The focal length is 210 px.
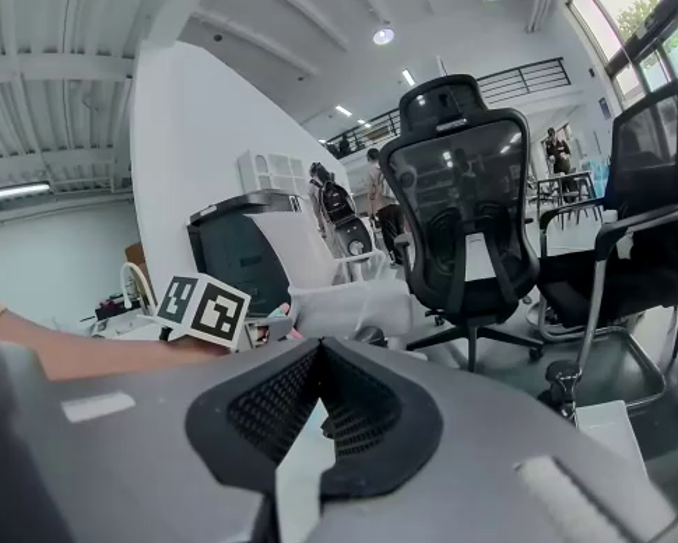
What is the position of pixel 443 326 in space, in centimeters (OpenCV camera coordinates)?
(65.1, 35.7, 126.6)

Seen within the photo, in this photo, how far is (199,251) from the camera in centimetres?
107.1

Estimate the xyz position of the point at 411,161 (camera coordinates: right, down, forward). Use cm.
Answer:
(24.7, -35.3, 61.7)

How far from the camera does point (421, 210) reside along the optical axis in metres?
0.70

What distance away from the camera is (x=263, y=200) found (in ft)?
3.12

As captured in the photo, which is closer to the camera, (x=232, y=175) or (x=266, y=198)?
(x=266, y=198)

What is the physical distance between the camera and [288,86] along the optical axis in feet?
15.49

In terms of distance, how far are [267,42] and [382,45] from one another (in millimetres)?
2850

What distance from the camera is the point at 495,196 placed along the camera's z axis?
1.904ft

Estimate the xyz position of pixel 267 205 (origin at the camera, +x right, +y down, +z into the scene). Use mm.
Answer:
(-355, -325, 969)

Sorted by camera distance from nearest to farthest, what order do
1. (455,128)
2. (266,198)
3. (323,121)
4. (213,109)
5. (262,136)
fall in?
(455,128) → (266,198) → (213,109) → (262,136) → (323,121)

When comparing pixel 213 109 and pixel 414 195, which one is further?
pixel 213 109

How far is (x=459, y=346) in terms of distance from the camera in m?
1.06

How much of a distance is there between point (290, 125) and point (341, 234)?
249.3 centimetres

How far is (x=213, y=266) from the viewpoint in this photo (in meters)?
1.06

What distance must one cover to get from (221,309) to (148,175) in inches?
46.33

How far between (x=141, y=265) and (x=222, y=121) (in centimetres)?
191.4

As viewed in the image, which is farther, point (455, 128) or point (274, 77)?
point (274, 77)

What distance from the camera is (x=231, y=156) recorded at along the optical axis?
2.07 metres

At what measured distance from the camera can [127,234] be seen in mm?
2532

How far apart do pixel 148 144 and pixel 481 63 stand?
21.060ft

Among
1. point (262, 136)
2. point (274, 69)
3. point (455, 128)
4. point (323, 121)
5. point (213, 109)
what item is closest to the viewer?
point (455, 128)

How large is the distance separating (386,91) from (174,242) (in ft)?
20.24
